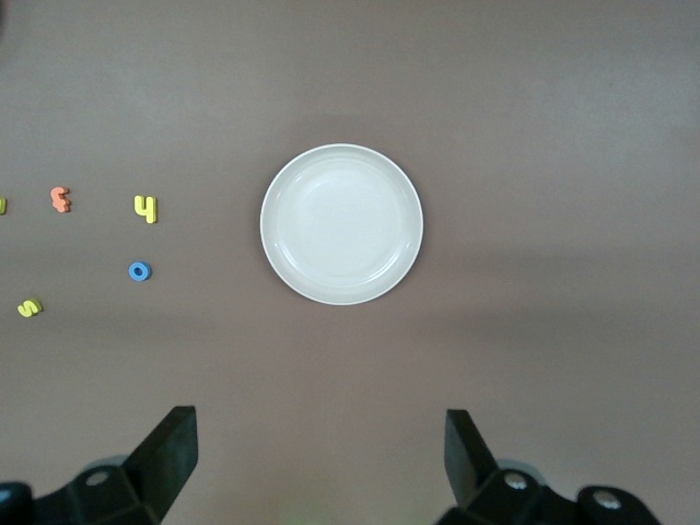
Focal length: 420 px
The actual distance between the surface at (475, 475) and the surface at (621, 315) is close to 560 millimeters.
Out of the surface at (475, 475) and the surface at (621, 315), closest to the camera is the surface at (475, 475).
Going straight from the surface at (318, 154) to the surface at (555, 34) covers 308 millimeters.
